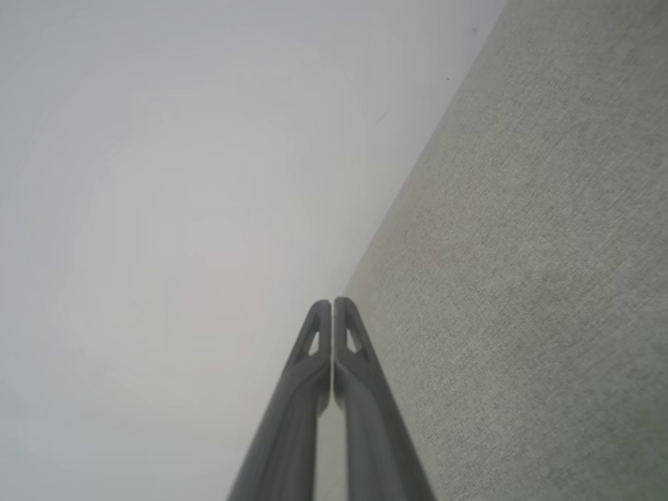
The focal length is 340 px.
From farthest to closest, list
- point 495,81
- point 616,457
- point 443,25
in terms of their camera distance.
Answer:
point 443,25, point 495,81, point 616,457

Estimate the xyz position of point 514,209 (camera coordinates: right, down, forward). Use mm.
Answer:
(108, -24, 208)

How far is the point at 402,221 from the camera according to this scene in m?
0.364

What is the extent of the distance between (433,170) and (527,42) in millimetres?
120

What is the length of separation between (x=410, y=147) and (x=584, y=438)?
0.495 meters

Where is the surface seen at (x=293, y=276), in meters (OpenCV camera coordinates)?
(-0.077, 0.050, 0.657)

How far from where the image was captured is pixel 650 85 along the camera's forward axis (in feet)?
0.499

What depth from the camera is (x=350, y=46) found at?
48.1 centimetres

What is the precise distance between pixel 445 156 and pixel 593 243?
182 mm

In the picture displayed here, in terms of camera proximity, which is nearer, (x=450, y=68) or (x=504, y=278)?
(x=504, y=278)

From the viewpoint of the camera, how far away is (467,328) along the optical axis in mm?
213

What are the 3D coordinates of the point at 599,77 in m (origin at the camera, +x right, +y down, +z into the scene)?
(0.140, -0.091, 0.179)

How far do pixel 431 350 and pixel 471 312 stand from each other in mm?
44

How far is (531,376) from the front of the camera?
0.545ft

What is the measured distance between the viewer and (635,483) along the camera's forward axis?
119 millimetres

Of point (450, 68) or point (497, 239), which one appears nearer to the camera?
point (497, 239)

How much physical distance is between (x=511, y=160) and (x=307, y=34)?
37.1cm

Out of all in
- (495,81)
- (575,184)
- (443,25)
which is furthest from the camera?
(443,25)

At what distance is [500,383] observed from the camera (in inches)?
7.11

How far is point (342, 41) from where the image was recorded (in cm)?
47.6

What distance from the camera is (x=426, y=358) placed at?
0.242 metres

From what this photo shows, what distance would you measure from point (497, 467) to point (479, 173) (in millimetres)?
186

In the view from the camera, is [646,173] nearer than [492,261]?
Yes
